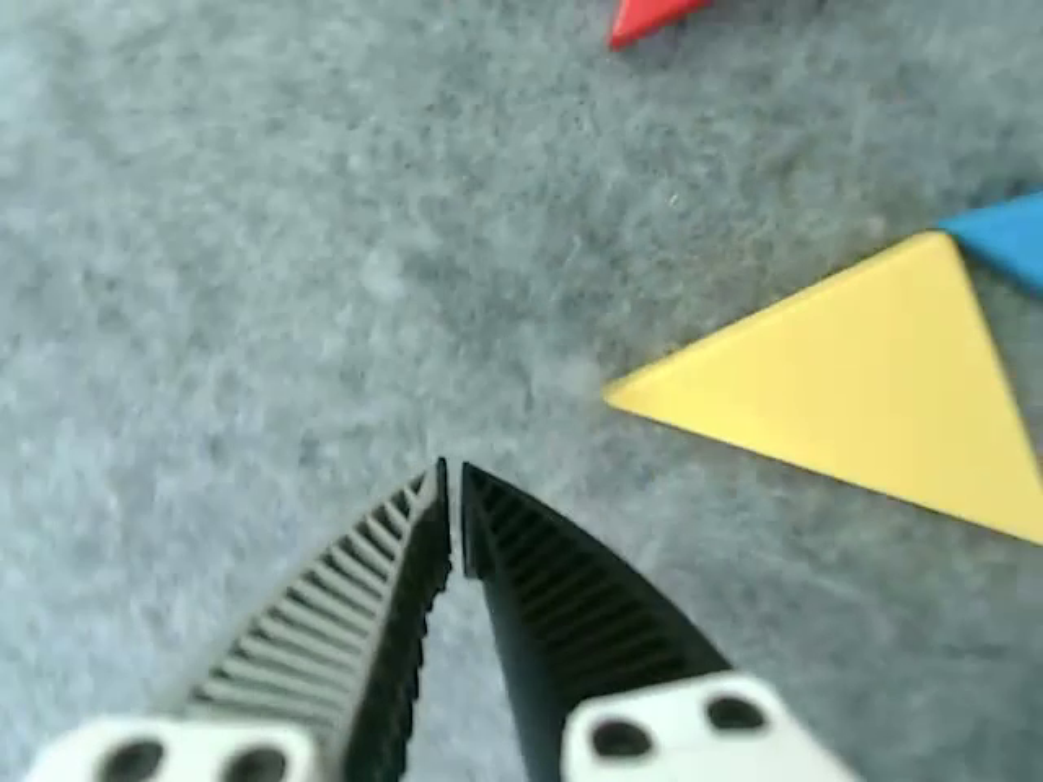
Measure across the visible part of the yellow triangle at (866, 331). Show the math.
Physical size ≈ 4.2 cm
Endpoints: (822, 471), (894, 246)
Size in pixels = √((894 − 822)² + (471 − 246)²) = 236 px
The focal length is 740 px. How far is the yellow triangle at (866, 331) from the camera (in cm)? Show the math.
Depth = focal length × physical size ÷ size in pixels = 740 × 4.2 ÷ 236 = 13.2 cm
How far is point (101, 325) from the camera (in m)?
0.141
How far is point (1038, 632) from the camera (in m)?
0.154
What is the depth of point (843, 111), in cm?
12.4
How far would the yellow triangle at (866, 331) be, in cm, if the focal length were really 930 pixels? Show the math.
Depth = focal length × physical size ÷ size in pixels = 930 × 4.2 ÷ 236 = 16.6 cm
